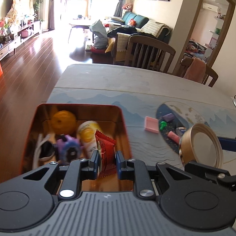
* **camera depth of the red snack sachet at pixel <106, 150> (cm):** 15.3
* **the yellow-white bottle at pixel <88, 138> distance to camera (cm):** 24.1
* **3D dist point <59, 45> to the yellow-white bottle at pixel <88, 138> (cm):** 308.5
